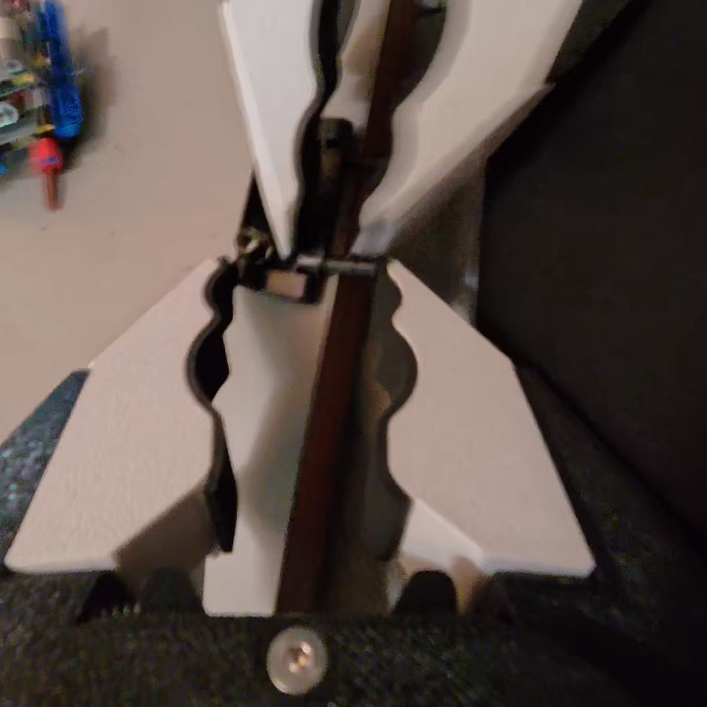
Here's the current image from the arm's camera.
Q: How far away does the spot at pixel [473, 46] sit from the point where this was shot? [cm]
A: 9.5
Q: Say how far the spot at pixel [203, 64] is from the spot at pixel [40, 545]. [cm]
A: 17.4
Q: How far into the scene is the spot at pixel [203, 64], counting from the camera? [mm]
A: 173
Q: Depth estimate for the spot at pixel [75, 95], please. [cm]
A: 17.3
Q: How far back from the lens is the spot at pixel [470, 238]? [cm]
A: 14.0
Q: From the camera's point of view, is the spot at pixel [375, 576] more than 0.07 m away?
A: Yes.
